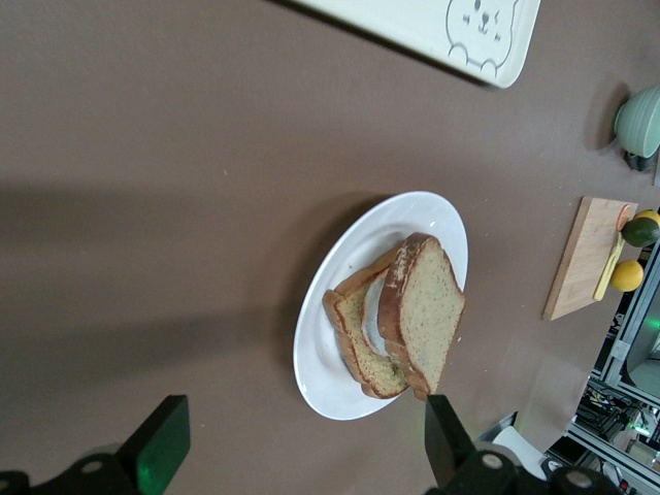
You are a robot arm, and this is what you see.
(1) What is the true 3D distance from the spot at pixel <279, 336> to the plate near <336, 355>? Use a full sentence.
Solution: The distance of the spot at pixel <279, 336> from the plate near <336, 355> is about 6.6 cm.
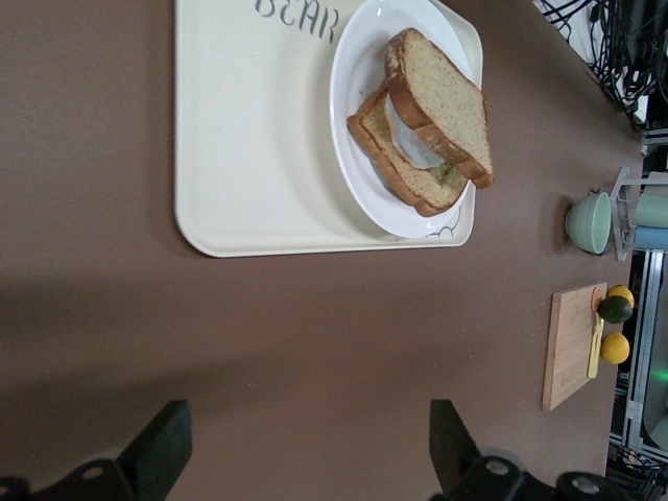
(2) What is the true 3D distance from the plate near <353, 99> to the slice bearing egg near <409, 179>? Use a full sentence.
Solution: The distance of the plate near <353, 99> from the slice bearing egg near <409, 179> is about 9.1 cm.
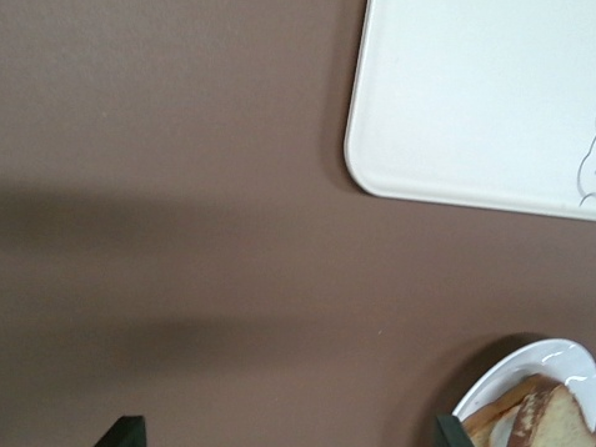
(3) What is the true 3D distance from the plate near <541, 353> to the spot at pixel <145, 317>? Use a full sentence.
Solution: The distance of the plate near <541, 353> from the spot at pixel <145, 317> is about 33.9 cm.
